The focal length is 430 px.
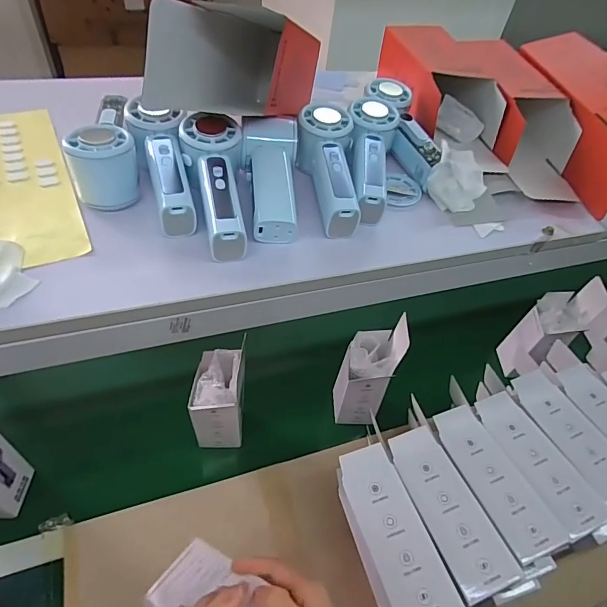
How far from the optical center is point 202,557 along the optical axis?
459mm

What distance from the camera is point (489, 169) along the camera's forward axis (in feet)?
1.659

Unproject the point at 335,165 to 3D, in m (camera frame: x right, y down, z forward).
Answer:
(0.032, -0.136, 0.426)

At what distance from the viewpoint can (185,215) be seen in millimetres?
378

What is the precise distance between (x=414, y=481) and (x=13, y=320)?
0.467 m

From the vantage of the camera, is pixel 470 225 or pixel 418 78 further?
pixel 418 78

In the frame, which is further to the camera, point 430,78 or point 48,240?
point 430,78

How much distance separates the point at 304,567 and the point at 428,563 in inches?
10.18

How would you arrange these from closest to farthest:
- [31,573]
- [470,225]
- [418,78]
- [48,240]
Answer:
1. [48,240]
2. [470,225]
3. [418,78]
4. [31,573]

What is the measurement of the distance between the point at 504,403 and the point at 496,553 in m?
0.212

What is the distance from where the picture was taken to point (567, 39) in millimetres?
561

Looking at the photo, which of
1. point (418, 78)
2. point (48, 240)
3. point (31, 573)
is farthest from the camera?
point (31, 573)

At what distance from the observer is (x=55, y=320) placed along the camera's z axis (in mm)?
331

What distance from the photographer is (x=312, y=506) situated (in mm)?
707

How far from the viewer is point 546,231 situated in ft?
1.551

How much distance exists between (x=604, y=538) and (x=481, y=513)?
0.684ft

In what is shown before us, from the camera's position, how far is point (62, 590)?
0.595 m

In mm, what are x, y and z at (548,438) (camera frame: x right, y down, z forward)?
(336, 185, 595)

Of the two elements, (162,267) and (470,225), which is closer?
(162,267)

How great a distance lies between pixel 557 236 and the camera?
46.9 cm

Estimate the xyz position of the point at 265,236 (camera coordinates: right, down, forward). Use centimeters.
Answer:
(-3.5, -6.2, 40.2)

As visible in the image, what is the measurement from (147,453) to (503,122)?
0.792 meters

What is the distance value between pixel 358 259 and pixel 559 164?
1.038ft
